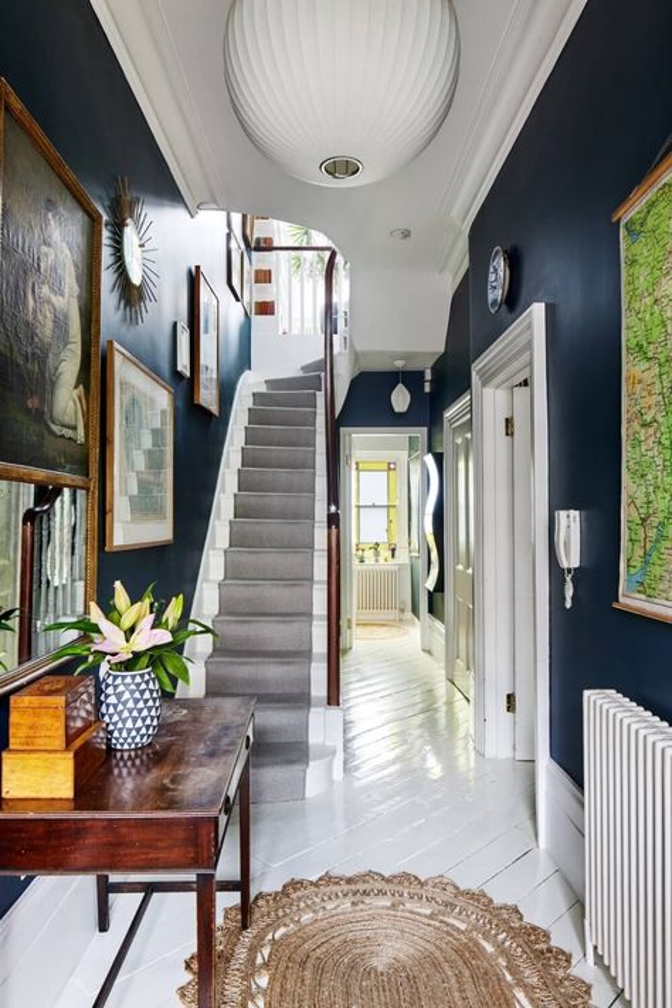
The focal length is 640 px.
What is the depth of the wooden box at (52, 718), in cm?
131.2
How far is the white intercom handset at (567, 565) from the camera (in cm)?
216.0
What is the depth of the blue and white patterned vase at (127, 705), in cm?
156.4
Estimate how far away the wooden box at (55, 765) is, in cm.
130.6
